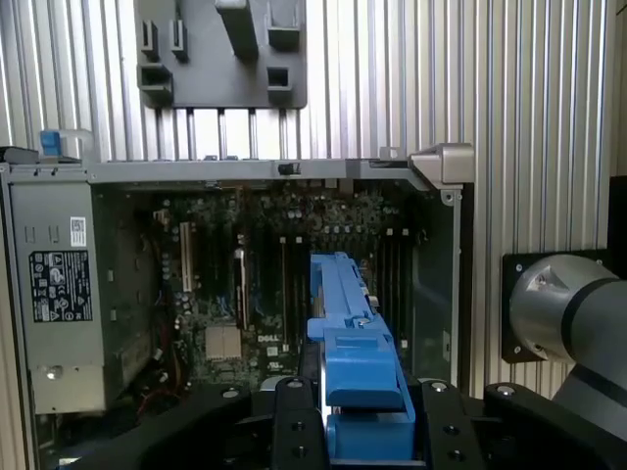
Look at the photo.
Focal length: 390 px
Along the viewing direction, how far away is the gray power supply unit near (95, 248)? The depth of the gray power supply unit near (95, 248) is 0.342 metres.
